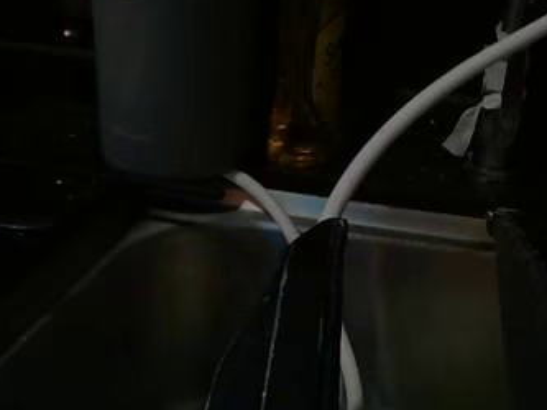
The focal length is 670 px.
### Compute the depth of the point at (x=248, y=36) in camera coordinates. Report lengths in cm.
approx. 48.0 cm

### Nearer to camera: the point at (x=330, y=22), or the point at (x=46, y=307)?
the point at (x=46, y=307)

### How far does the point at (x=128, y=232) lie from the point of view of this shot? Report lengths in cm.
approx. 48.4 cm

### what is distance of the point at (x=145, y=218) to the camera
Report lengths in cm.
approx. 50.1 cm

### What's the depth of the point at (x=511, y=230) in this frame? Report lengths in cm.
approx. 9.6 cm

